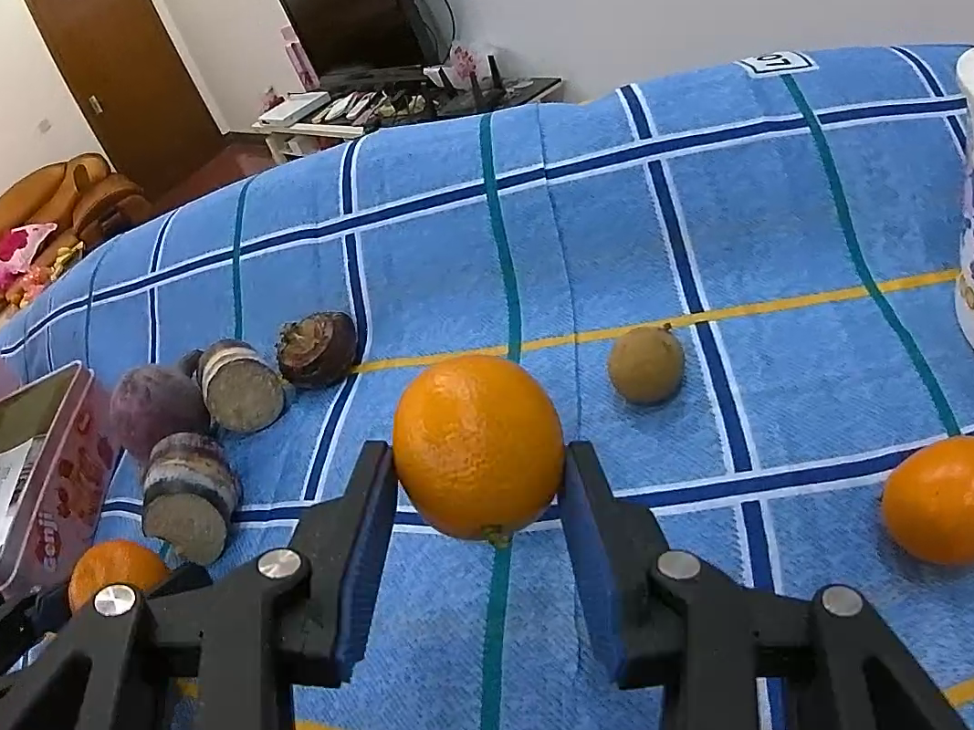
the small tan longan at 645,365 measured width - 27 millimetres
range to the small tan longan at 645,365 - 185 millimetres
